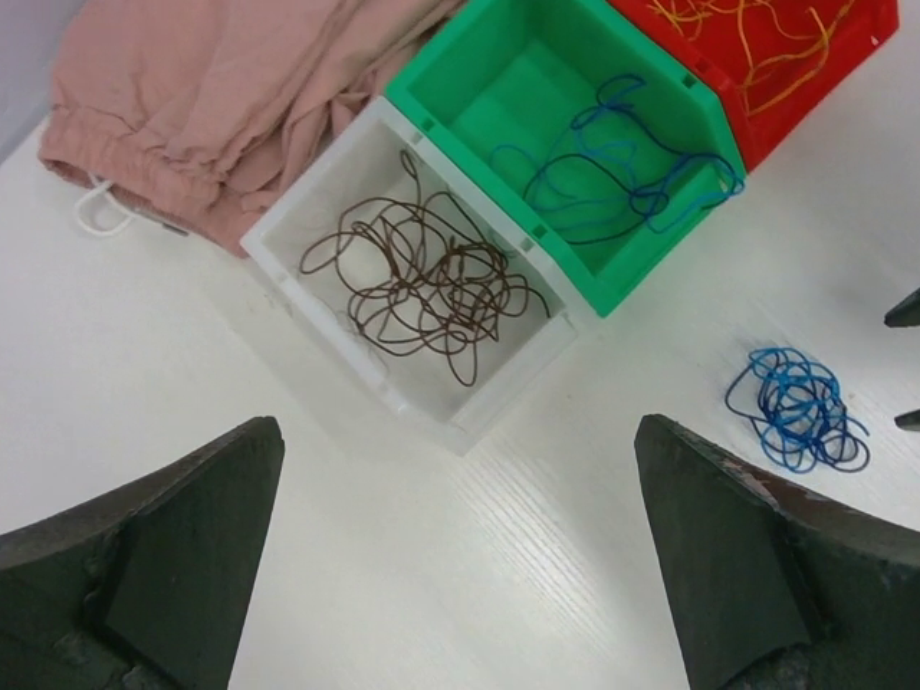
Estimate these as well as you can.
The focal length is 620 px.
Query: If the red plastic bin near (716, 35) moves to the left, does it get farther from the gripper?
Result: Nope.
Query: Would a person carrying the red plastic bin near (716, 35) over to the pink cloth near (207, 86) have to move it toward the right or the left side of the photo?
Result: Left.
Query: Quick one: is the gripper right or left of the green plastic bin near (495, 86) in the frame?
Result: Left.
